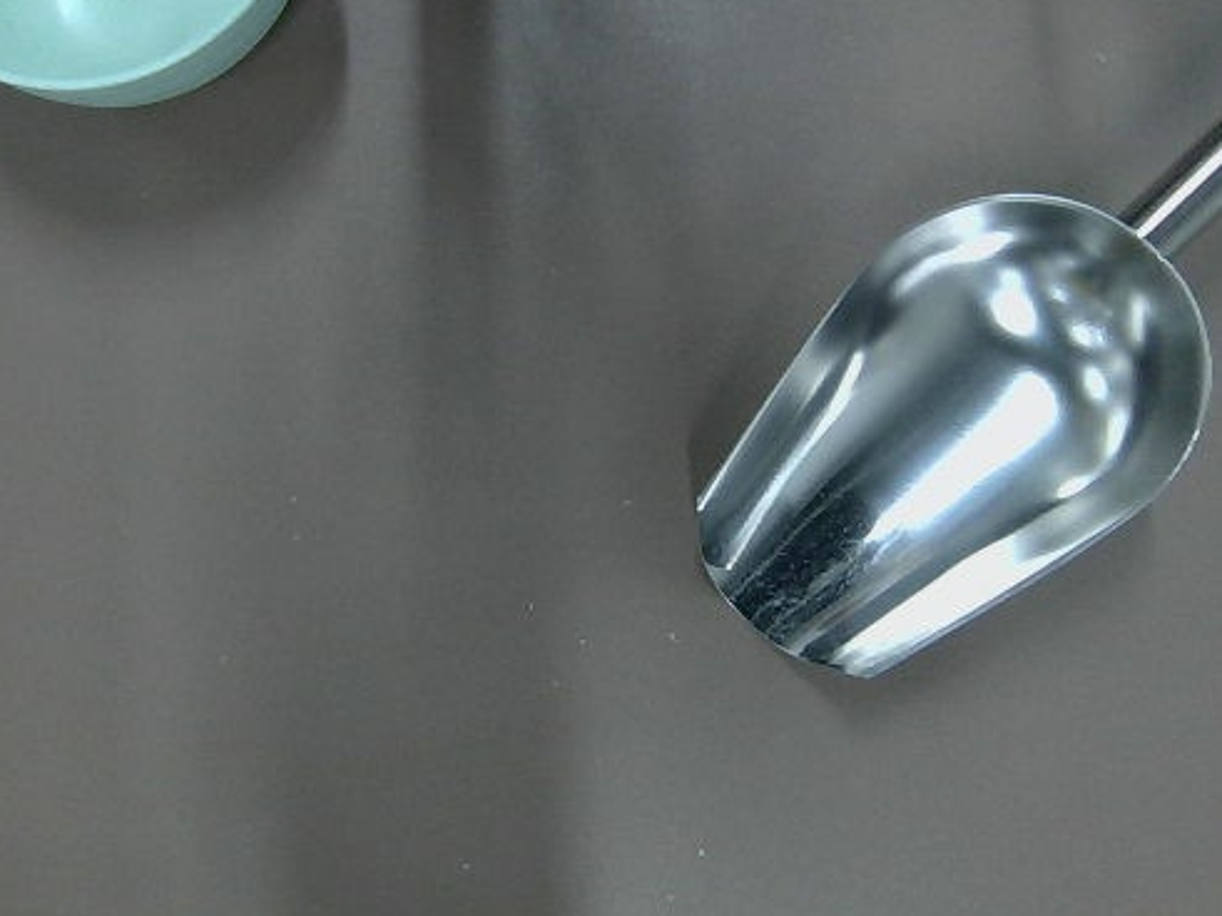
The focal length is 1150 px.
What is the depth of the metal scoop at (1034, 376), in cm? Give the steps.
Physical size ~ 9.7 cm
Endpoints: (935, 216), (1124, 521)
Size in the image = sqrt((1124 - 935)**2 + (521 - 216)**2) = 359 px
Depth = focal length * physical size / size in the image = 1150 * 9.7 / 359 = 31.1 cm
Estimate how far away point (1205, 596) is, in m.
0.337
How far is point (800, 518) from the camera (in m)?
0.334
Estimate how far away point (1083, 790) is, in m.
0.333
